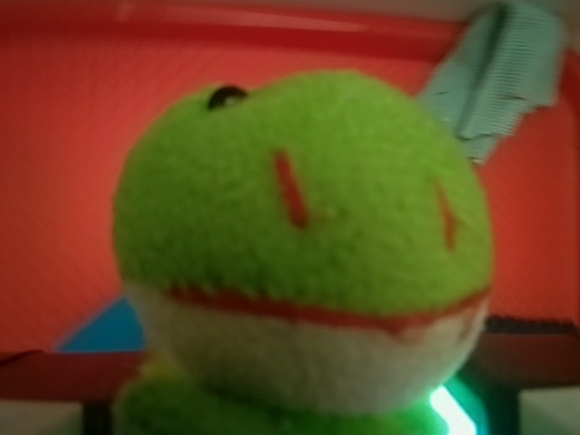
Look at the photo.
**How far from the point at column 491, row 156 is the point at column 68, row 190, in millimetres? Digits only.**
271

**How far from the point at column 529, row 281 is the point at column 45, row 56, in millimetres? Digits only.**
346

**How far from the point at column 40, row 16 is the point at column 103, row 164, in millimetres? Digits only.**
91

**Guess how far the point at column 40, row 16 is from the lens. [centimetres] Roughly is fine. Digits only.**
22

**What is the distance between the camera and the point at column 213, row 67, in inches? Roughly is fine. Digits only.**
10

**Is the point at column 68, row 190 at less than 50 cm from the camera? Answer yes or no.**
yes

